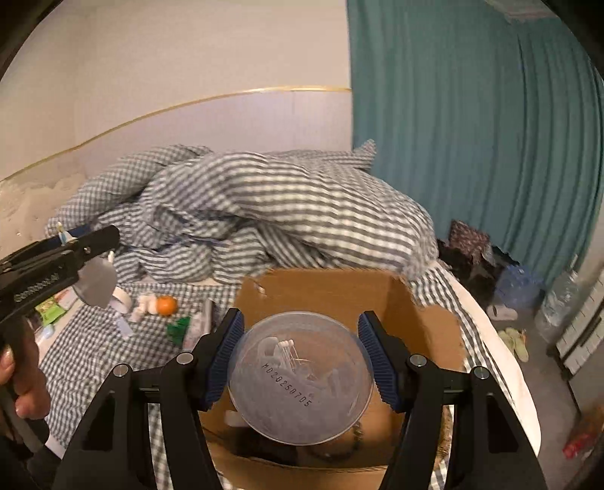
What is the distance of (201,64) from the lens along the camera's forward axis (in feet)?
3.059

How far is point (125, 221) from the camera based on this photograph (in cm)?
56.4

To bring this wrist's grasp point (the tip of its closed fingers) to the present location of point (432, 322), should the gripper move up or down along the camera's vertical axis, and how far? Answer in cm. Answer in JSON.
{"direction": "down", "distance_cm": 4.7}

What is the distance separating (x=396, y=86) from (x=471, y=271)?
144.6 centimetres

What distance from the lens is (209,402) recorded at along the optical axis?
6.4 cm

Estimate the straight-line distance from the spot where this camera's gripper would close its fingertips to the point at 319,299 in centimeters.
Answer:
26.5

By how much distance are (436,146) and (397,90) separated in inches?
18.94

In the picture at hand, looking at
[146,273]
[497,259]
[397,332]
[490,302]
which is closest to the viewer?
[397,332]

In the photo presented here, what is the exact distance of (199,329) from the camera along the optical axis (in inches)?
16.47

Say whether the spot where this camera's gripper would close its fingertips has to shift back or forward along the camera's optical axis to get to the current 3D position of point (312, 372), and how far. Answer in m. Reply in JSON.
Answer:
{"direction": "back", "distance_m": 0.038}

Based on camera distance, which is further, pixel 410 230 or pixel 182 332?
pixel 182 332

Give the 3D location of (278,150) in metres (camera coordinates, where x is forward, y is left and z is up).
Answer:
(1.269, 0.136, 0.601)

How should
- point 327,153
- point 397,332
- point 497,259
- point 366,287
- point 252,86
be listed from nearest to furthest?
point 397,332, point 366,287, point 327,153, point 252,86, point 497,259

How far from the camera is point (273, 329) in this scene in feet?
0.331

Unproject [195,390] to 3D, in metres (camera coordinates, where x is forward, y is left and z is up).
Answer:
(0.063, 0.036, -0.046)

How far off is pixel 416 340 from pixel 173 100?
1602mm

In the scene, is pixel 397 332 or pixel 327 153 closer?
pixel 397 332

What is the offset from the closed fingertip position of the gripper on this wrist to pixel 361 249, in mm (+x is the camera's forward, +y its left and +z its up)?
(228, -91, 42)

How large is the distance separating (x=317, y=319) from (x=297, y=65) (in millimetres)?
1393

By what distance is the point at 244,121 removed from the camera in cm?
116.3

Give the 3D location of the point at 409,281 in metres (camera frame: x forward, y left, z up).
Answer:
(0.480, -0.238, -0.063)

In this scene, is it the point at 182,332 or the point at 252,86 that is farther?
the point at 252,86

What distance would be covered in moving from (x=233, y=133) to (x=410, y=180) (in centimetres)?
118.5

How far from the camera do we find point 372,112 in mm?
1187

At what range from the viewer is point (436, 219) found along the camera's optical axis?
163.3 centimetres

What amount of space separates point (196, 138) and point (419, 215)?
4.340ft

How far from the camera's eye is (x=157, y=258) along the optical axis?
0.587 metres
